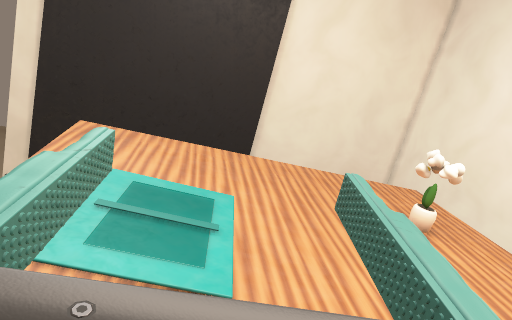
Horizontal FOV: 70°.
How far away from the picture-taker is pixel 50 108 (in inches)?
87.82

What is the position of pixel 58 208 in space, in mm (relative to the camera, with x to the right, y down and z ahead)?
(-75, 18, 139)

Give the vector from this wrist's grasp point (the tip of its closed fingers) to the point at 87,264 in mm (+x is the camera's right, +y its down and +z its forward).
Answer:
(-288, 181, 450)

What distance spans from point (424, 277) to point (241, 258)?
73.5 centimetres

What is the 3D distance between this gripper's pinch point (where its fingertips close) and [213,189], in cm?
98.5

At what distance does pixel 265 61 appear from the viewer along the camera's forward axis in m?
2.360

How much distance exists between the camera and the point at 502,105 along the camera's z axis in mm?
1977

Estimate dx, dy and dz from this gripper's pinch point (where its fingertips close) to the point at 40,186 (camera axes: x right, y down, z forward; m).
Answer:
(-0.059, 0.003, -0.083)

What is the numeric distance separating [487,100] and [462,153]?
32.6 cm

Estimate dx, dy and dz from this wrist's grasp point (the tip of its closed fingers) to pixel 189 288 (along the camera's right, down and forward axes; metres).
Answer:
(-0.107, 0.228, 0.462)

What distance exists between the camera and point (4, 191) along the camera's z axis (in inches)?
4.55

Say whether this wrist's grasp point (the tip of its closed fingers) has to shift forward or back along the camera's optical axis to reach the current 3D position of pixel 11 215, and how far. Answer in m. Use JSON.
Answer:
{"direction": "back", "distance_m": 0.101}

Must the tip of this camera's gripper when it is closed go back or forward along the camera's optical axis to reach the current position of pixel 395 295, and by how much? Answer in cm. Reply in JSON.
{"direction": "back", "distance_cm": 7.1}

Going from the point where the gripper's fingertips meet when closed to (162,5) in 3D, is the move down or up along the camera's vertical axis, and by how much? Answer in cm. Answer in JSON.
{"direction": "up", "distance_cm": 91.5}

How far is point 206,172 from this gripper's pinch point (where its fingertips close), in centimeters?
112.4

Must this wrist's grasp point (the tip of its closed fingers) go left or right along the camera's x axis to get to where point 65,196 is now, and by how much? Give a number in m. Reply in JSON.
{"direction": "left", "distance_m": 0.059}

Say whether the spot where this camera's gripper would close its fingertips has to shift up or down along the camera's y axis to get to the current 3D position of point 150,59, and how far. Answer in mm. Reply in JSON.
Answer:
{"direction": "up", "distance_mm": 620}

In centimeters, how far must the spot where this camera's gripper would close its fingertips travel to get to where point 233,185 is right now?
106.2

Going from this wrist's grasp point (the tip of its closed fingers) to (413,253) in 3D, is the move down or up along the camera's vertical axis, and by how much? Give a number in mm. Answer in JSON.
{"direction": "down", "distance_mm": 28}

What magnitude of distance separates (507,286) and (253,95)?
5.688 feet
